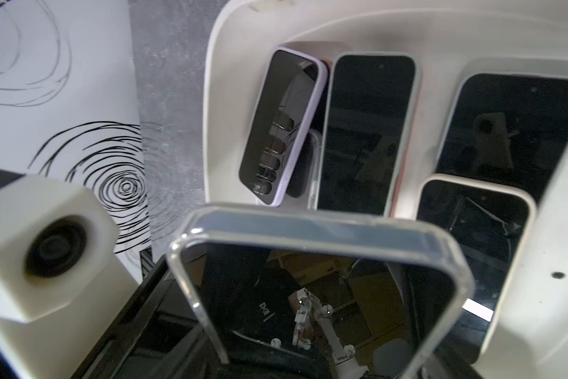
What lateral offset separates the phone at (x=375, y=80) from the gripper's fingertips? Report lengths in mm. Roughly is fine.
Right: 49mm.

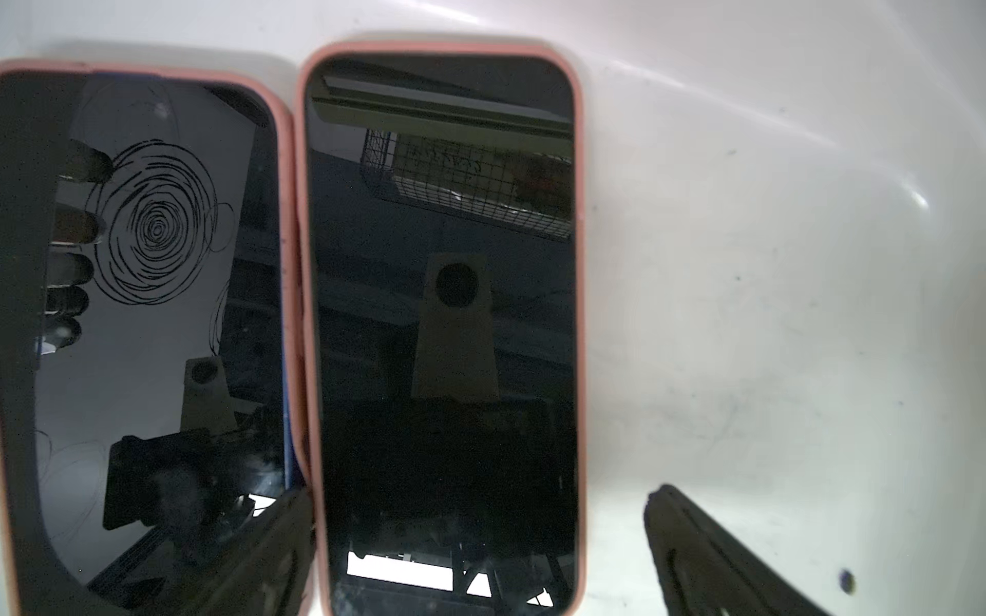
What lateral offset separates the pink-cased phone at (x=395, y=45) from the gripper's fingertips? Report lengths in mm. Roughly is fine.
Left: 25mm.

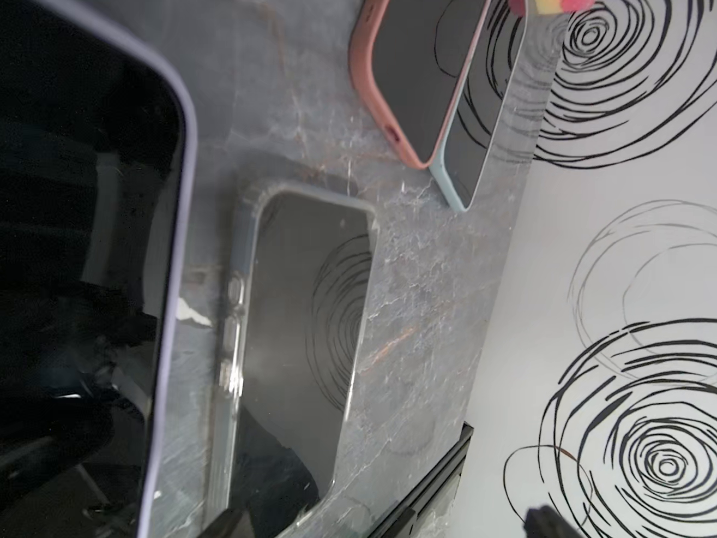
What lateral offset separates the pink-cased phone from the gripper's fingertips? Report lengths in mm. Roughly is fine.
Left: 9mm.

